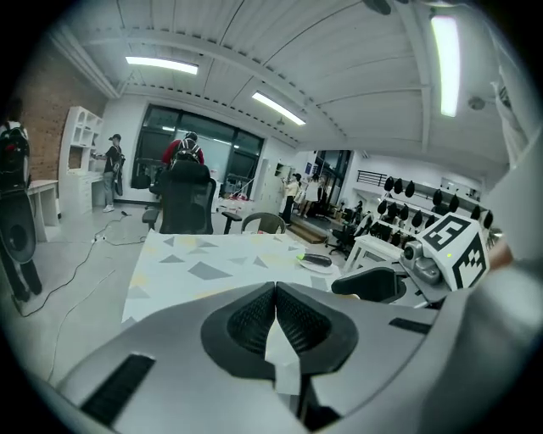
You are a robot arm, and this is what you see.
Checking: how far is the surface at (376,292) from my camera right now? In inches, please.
5.8 in or so.

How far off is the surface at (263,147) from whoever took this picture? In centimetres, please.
It's roughly 374.7 cm from the lens.

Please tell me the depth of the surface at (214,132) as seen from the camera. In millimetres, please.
I'd estimate 3006 mm.

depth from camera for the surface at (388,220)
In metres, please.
Somewhere near 1.737 m.

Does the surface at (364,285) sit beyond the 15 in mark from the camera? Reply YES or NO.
NO

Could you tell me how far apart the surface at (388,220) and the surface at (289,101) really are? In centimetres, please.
Approximately 292.3 cm.

